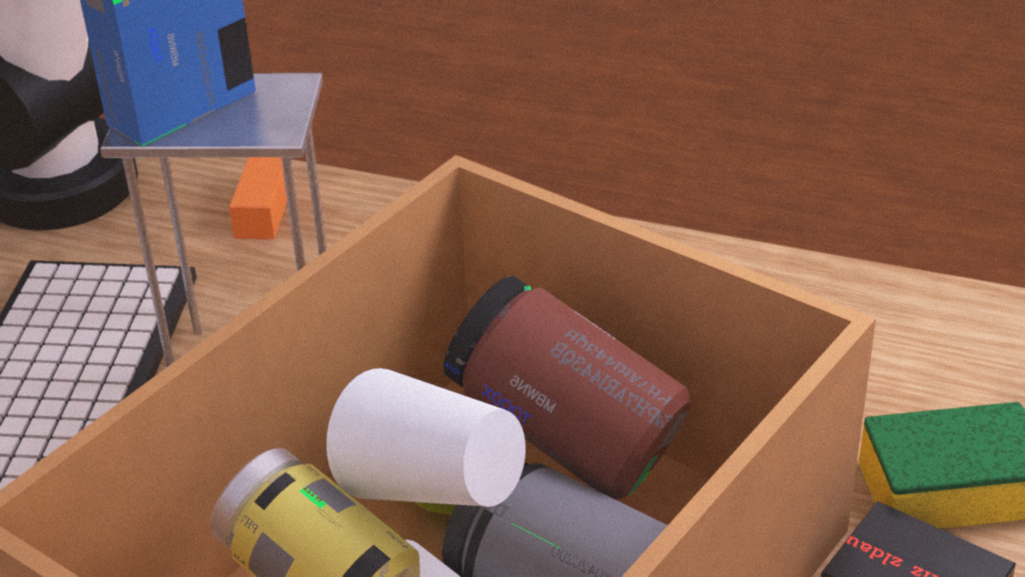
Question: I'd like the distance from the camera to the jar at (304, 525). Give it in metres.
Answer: 0.84 m

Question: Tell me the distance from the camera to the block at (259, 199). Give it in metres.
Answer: 1.27 m

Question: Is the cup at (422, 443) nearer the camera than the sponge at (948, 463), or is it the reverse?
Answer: the cup

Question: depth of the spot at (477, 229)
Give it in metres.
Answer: 1.07 m

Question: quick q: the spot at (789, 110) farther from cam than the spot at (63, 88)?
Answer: yep

